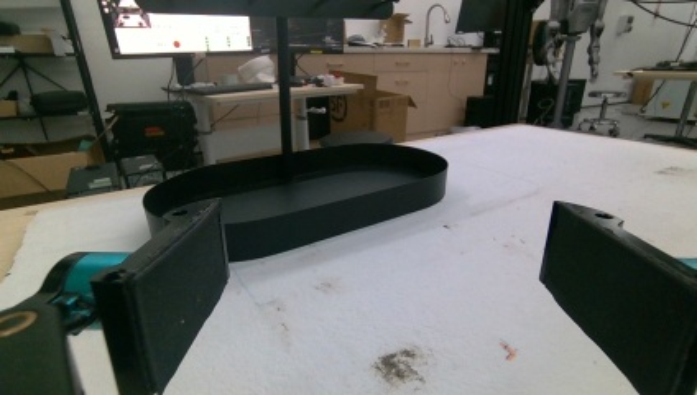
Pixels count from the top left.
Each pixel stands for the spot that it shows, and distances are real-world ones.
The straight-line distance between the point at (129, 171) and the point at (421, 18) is 2.8 meters.
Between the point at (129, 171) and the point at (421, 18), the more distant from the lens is the point at (421, 18).
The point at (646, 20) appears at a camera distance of 3.6 meters.
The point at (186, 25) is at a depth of 1.5 meters.
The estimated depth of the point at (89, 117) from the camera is 2.6 meters.
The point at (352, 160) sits 0.5 meters from the camera.
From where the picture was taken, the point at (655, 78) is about 1.7 meters away.
